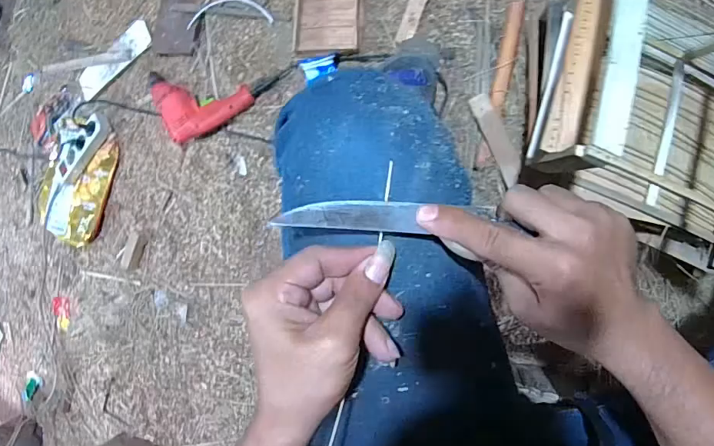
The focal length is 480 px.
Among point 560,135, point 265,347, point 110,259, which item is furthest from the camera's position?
point 110,259

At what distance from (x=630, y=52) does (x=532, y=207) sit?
16.4cm

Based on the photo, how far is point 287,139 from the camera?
0.34m

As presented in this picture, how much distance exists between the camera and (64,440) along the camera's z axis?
0.98 metres

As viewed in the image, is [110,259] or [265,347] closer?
[265,347]

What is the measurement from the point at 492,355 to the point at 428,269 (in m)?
0.13

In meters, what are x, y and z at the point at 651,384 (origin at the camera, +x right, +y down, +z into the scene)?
(0.190, 0.097, 0.248)

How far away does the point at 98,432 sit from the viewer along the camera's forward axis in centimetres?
96.5

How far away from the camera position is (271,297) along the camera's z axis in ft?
0.88

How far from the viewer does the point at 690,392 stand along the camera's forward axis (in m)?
0.24

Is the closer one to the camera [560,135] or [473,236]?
[473,236]

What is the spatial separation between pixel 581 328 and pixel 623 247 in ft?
0.19

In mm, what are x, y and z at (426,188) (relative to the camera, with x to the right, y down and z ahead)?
(44, -23, 300)

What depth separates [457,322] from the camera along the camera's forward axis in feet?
1.11

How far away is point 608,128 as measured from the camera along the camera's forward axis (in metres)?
0.31

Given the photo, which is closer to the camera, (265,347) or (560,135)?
(265,347)

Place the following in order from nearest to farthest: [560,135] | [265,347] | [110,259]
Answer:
[265,347]
[560,135]
[110,259]

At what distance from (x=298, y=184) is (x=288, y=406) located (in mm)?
144

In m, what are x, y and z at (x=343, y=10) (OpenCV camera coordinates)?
(-0.026, -0.395, 0.813)

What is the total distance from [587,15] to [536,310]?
0.32 metres

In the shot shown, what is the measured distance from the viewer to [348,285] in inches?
11.20

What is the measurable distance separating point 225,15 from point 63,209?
592mm

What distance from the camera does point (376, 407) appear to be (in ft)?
1.10
